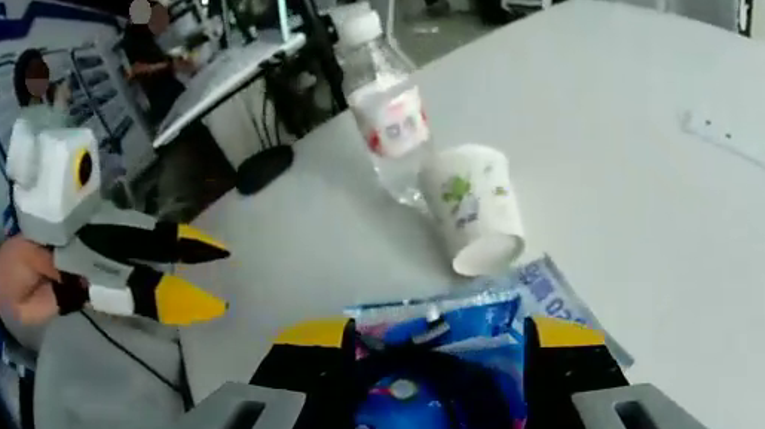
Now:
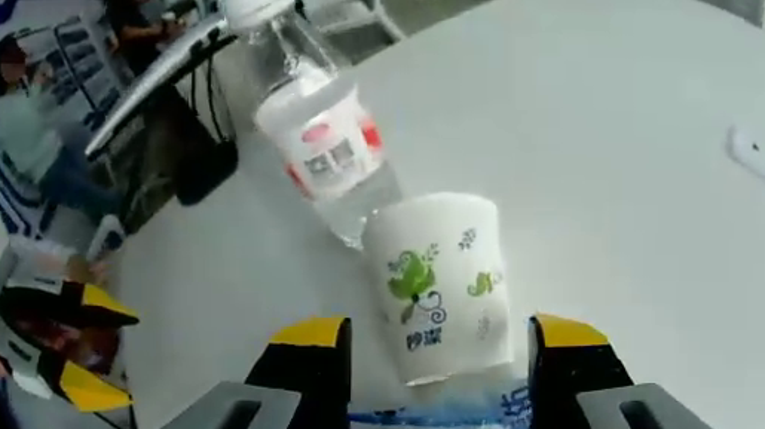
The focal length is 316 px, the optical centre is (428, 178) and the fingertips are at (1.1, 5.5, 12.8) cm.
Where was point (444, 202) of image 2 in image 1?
[473, 150]
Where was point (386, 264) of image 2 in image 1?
[440, 185]
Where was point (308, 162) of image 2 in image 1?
[388, 128]
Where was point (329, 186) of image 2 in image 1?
[399, 145]
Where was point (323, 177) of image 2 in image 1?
[396, 139]
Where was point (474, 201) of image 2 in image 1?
[491, 151]
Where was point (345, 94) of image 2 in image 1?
[412, 87]
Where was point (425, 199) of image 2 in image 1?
[461, 149]
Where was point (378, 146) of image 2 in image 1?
[426, 124]
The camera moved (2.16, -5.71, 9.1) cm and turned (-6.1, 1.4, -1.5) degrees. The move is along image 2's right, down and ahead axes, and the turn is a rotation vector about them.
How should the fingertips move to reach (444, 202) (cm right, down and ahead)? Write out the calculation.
Match in image 1: (473, 150)
Lens distortion: small
Corrected for the turn = (473, 150) rotated by (6.1, -1.4, 1.5) degrees = (467, 117)
Disparity in y = 117 − 202 = -85 px
Pixels from centre = 117 − 178 = -61 px
Depth = (focal length × move down − pixels from centre × move ahead) ÷ disparity = (316 × (-5.71) − (-61) × 9.1) ÷ (-85) = (-1804.36 − (-555.1)) ÷ (-85) = -1249.26 ÷ (-85) = 14.7 cm
Right of the camera = (x − centre x) × depth ÷ focal length = (444 − 428) × 14.7 ÷ 316 = 0.7 cm
Down from the camera = (y − centre y) × depth ÷ focal length = (202 − 178) × 14.7 ÷ 316 = 1.1 cm
Offset = (right, down, depth) − fingertips = (0.7, 1.1, 14.7) − (1.1, 5.5, 12.8) = (-0.4, -4.4, 1.9) cm
Is that point where the fingertips would close? no
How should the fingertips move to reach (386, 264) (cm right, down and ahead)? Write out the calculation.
Match in image 1: (440, 185)
Lens distortion: small
Corrected for the turn = (440, 185) rotated by (6.1, -1.4, 1.5) degrees = (433, 152)
Disparity in y = 152 − 264 = -112 px
Pixels from centre = 152 − 178 = -26 px
Depth = (focal length × move down − pixels from centre × move ahead) ÷ disparity = (316 × (-5.71) − (-26) × 9.1) ÷ (-112) = (-1804.36 − (-236.6)) ÷ (-112) = -1567.76 ÷ (-112) = 14.0 cm
Right of the camera = (x − centre x) × depth ÷ focal length = (386 − 428) × 14.0 ÷ 316 = -1.9 cm
Down from the camera = (y − centre y) × depth ÷ focal length = (264 − 178) × 14.0 ÷ 316 = 3.8 cm
Offset = (right, down, depth) − fingertips = (-1.9, 3.8, 14.0) − (1.1, 5.5, 12.8) = (-3.0, -1.7, 1.2) cm
Is that point where the fingertips would close? maybe
